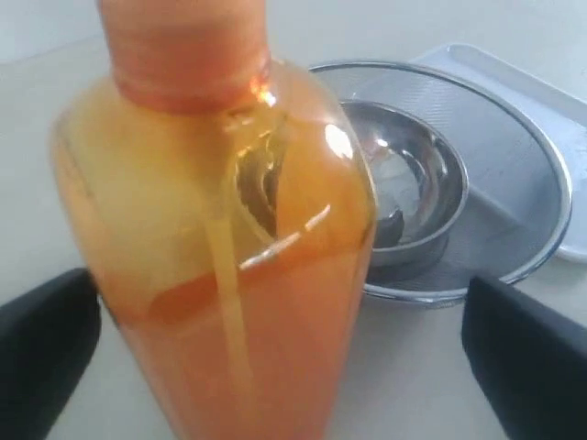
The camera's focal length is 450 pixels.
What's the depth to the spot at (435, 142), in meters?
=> Close to 0.336 m.
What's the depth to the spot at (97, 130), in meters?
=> Close to 0.417 m.
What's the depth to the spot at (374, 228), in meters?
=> Close to 0.319 m.
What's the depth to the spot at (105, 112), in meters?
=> Close to 0.440 m.
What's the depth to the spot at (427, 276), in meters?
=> Close to 0.301 m.
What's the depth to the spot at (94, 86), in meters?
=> Close to 0.481 m.
